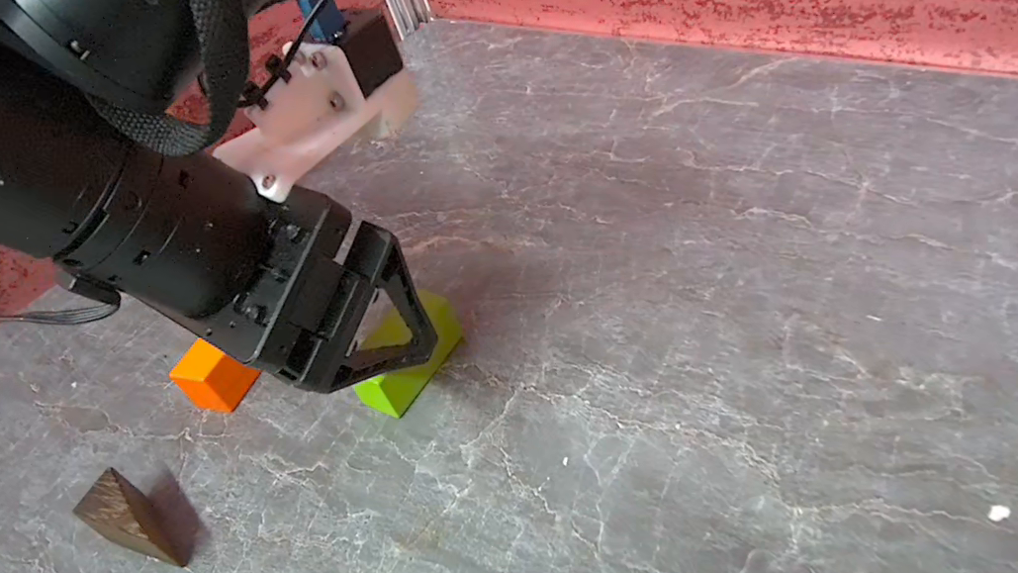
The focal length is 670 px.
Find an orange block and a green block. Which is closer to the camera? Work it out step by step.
Orange block: pixel (213, 376), depth ≈ 38.5 cm
Green block: pixel (391, 401), depth ≈ 34.9 cm
Compare the depths: 34.9 < 38.5
Closer to the camera: green block
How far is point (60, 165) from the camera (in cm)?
19.8
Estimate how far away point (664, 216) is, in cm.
41.4
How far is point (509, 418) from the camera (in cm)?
33.7
